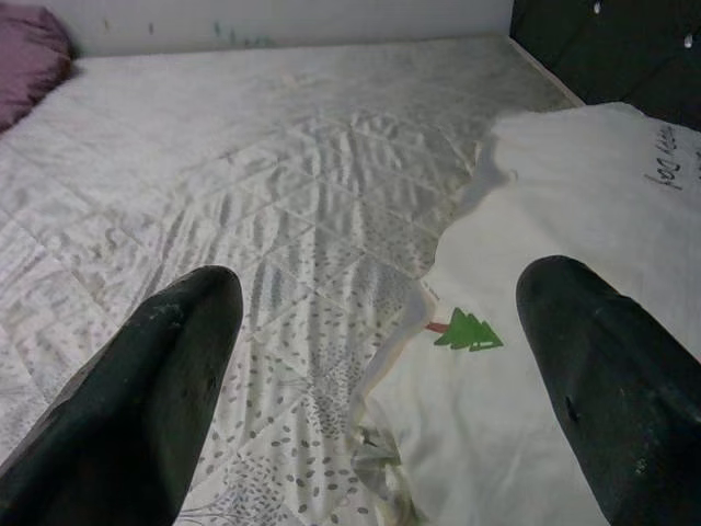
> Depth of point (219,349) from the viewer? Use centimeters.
9 centimeters or so.
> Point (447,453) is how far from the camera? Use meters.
0.30 meters, roughly.
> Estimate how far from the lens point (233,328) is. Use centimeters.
The camera is 10 centimeters from point (233,328).
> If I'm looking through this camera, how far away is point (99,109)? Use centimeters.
100 centimeters or so.
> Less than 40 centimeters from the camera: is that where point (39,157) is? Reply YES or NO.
NO
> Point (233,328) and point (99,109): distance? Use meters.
~1.11 meters
